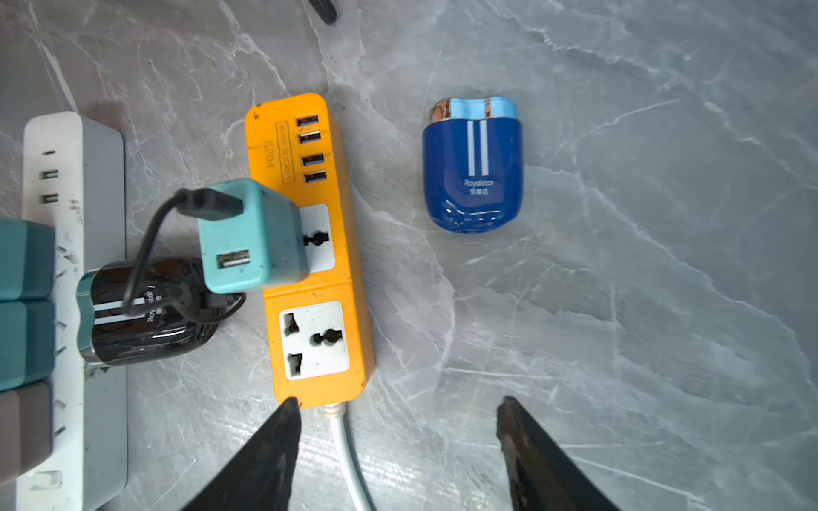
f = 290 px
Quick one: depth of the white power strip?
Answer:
0.171 m
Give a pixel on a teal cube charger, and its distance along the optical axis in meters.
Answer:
(248, 239), 0.110 m
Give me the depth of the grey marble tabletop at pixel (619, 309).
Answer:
0.172 m
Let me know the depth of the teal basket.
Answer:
no teal basket in this image
